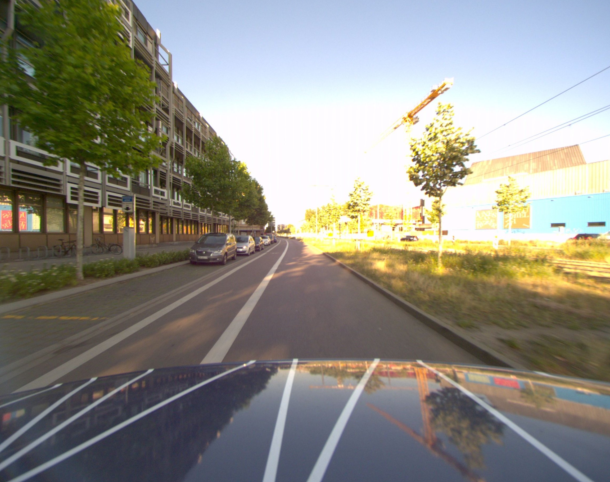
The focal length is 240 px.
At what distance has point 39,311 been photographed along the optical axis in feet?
16.3

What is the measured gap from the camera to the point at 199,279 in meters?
9.16

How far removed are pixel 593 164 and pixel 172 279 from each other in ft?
276

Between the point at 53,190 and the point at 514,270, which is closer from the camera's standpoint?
the point at 514,270

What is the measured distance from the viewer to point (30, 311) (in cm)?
490

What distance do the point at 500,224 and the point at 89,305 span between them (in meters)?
67.2

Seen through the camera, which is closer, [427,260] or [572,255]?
[427,260]

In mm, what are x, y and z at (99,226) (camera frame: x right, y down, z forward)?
(-14355, -1011, 16226)

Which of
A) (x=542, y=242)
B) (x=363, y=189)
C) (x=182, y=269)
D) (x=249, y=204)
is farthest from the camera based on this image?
(x=542, y=242)

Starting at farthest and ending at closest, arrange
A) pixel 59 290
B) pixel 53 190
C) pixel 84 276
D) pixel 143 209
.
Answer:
1. pixel 143 209
2. pixel 53 190
3. pixel 84 276
4. pixel 59 290

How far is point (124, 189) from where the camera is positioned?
1690 cm

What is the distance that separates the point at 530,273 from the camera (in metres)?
8.00

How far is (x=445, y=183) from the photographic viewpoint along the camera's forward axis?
8408 millimetres

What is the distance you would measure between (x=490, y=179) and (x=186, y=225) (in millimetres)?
85868

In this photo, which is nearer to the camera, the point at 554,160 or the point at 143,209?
the point at 143,209

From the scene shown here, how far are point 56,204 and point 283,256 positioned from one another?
14.1 meters

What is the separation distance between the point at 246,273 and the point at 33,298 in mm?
6320

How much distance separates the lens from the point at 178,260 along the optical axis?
1255 cm

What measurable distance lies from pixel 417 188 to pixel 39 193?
18571mm

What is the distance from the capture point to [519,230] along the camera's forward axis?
166 feet

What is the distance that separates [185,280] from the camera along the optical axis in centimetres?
879

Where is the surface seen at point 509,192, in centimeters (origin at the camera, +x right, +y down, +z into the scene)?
(1643, -391, 2006)

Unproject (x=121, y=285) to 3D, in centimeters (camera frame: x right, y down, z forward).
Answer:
(-583, 142, 742)
